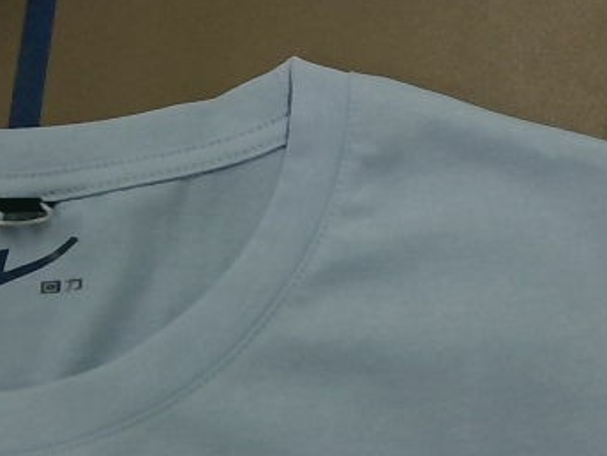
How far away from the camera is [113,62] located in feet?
0.840

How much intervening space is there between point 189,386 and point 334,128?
8.5cm

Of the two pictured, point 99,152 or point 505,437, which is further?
point 99,152

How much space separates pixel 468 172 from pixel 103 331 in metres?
0.114

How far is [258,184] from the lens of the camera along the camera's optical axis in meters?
0.240

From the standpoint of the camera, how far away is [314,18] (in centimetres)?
25.6

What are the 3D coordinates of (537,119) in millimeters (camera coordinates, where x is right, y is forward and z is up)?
(69, 241, 32)

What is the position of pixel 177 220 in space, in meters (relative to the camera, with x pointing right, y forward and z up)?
(-0.037, 0.239, 0.002)

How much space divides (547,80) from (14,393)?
0.585ft

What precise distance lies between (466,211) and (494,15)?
0.216ft

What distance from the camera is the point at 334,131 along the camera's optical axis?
0.242 meters

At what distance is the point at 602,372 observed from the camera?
8.56 inches

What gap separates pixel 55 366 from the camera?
229 mm

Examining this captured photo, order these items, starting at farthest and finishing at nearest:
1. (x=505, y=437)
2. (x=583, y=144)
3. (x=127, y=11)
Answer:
(x=127, y=11)
(x=583, y=144)
(x=505, y=437)

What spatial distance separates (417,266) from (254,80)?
76mm

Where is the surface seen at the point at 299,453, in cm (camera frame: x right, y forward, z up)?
(-0.1, 21.7, -5.9)

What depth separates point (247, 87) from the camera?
0.819 feet

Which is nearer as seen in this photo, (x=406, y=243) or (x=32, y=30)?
(x=406, y=243)

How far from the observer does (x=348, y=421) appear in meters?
0.219

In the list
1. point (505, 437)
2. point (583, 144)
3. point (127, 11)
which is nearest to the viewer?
point (505, 437)

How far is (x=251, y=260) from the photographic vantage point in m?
0.234

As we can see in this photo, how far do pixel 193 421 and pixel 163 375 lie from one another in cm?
1.5

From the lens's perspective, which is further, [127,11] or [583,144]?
[127,11]
